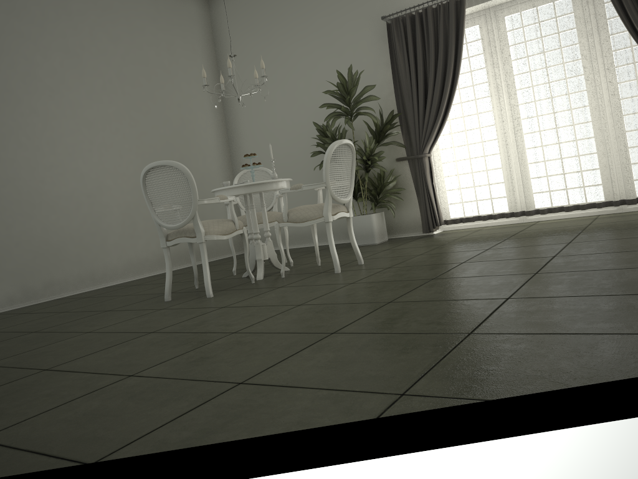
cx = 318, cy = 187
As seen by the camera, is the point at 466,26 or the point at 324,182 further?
the point at 466,26

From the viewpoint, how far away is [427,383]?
1.63m

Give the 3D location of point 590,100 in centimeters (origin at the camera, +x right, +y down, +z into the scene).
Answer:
(276, -88, 559)

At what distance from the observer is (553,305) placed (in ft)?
7.58

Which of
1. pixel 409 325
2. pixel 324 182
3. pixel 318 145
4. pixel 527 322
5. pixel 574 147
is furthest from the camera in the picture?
pixel 318 145

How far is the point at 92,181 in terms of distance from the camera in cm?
626

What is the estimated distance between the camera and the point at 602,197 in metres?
5.56

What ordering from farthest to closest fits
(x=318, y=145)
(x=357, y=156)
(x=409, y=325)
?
(x=357, y=156), (x=318, y=145), (x=409, y=325)

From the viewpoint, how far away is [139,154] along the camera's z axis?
687cm

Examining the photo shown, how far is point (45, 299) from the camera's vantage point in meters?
5.61

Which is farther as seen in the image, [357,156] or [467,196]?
[357,156]

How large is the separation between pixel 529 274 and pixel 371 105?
4181 millimetres

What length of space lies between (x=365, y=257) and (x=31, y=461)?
387cm

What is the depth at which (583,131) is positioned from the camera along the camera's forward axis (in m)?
5.65

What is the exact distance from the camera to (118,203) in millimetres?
6509

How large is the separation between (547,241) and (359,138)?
10.3ft

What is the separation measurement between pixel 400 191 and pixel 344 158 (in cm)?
240

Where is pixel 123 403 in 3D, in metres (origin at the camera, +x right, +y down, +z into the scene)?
(-0.67, 0.73, 1.87)

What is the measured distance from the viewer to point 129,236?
6.57 meters

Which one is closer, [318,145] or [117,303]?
[117,303]

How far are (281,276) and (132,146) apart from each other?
3.14 meters

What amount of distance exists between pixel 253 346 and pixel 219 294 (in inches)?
72.5

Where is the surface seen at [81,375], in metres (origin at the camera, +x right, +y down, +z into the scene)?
(-1.01, 0.80, 2.35)
